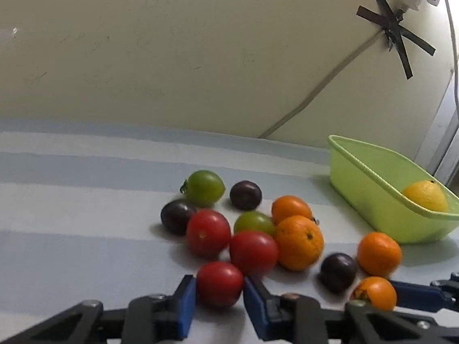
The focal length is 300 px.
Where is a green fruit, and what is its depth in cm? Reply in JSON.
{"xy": [204, 187], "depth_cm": 23.1}
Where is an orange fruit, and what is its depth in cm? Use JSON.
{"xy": [299, 238], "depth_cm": 19.3}
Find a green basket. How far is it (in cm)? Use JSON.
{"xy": [369, 174], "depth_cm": 27.1}
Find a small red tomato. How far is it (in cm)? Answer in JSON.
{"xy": [220, 280], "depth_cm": 14.4}
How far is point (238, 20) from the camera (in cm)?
33.9
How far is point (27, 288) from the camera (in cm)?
13.5
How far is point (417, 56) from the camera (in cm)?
44.3
